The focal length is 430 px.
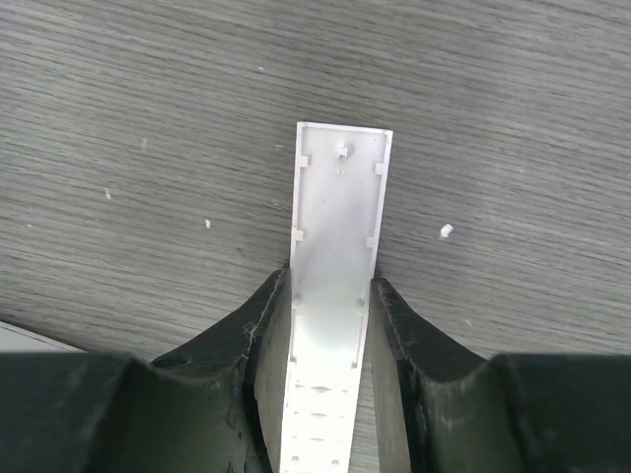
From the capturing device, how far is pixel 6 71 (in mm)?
136

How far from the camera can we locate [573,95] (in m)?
0.122

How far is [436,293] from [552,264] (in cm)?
4.1

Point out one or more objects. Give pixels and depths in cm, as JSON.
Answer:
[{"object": "battery cover", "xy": [338, 207], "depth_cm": 13.9}, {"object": "table", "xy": [560, 148], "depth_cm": 12.7}]

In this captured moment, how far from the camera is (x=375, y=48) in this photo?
0.403 ft

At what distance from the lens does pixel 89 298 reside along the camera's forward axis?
0.164 m

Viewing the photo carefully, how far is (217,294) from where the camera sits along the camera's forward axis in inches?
6.23

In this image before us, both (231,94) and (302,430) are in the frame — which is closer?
(231,94)

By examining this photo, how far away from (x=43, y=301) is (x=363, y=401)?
0.425 ft

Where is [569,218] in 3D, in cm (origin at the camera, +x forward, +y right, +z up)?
(13.5, 8.4, 0.6)

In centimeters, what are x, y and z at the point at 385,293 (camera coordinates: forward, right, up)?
(12.4, 2.1, -1.7)

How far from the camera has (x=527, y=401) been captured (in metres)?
0.031

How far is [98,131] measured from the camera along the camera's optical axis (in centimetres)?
14.0

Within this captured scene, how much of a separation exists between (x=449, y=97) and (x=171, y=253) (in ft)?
0.350

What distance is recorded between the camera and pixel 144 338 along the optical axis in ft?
0.554

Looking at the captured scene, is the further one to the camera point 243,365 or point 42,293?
point 42,293

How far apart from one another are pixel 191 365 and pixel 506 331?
12.1 cm
